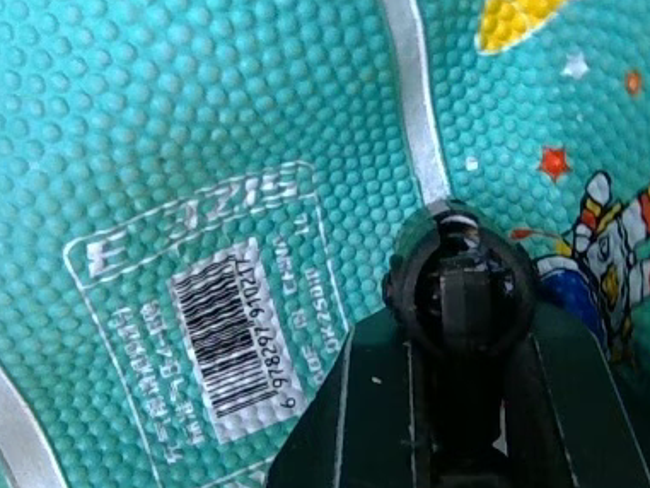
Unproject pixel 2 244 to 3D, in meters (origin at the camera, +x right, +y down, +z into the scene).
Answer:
(-0.038, 0.000, 0.083)

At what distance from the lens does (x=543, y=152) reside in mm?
92

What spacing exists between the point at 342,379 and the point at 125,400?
33mm

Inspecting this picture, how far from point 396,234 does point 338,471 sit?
4.3 centimetres

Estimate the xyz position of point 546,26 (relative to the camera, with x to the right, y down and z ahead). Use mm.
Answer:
(29, -29, 88)

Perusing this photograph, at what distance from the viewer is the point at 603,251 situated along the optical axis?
0.087 meters

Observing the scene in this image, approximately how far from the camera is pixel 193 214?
87mm

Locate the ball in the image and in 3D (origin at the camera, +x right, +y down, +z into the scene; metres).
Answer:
(186,82), at (-0.016, -0.018, 0.080)

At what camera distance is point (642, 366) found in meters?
0.079

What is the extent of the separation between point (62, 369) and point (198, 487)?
0.079ft

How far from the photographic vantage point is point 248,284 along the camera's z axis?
9.2 cm

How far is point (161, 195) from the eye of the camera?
0.085 metres

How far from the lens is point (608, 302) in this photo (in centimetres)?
8.6

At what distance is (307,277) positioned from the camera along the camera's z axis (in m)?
0.095

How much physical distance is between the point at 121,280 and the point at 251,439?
2.8cm
